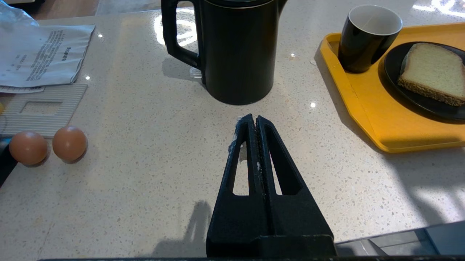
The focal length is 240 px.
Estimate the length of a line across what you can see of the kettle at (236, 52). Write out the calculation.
Actual span ≈ 17.8 cm
Opposite edges: (168, 52), (275, 52)
Apparent span = 275 − 168 = 107 px
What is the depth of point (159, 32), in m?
0.544
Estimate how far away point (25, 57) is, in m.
0.488
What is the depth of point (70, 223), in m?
0.318
